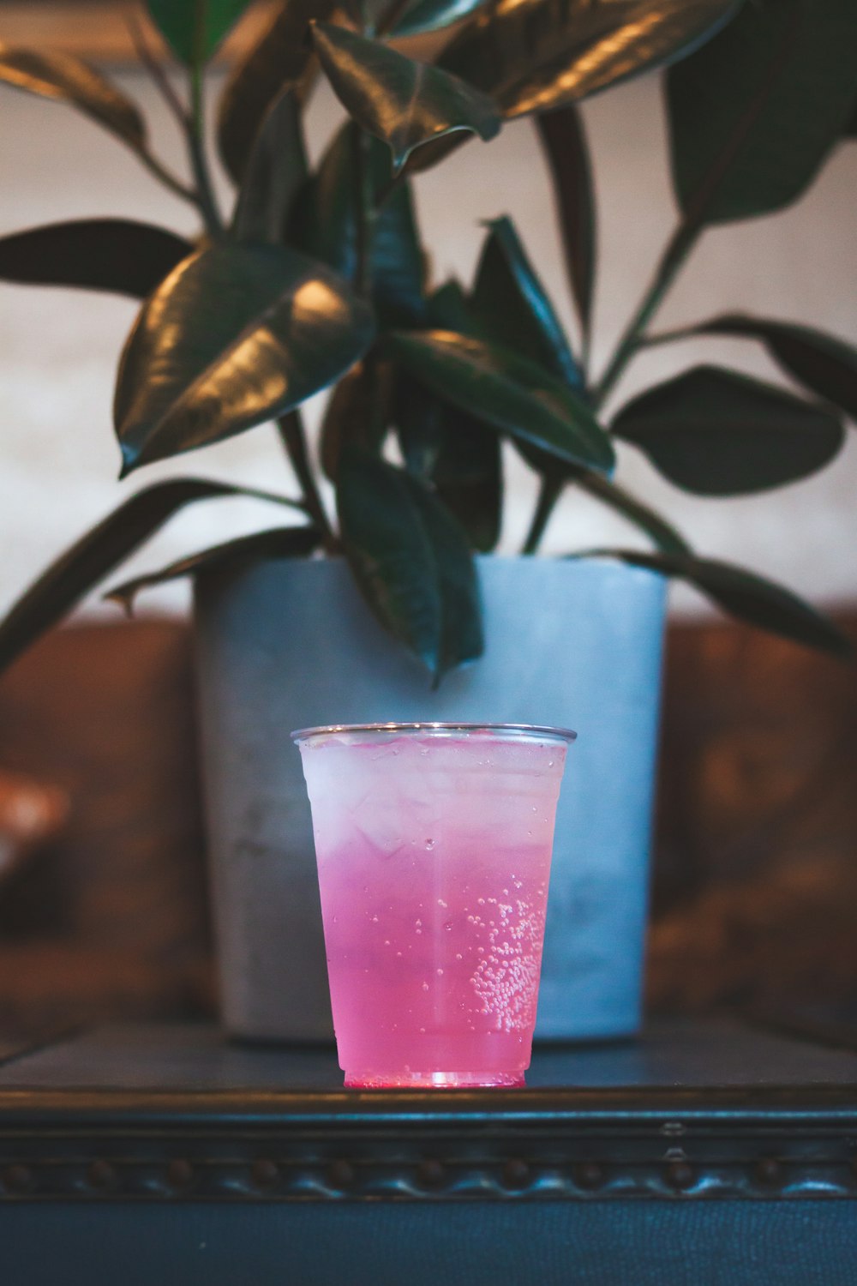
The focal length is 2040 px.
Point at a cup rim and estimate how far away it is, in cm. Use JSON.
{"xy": [438, 730], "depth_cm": 68.2}
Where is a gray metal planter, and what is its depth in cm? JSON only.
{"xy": [367, 676], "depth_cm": 87.9}
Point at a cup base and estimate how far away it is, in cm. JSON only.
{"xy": [435, 1080], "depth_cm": 68.7}
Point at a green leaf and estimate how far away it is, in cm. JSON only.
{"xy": [233, 347], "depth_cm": 74.1}
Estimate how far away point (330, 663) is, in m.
0.88
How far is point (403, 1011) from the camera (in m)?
0.69
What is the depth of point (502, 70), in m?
0.87
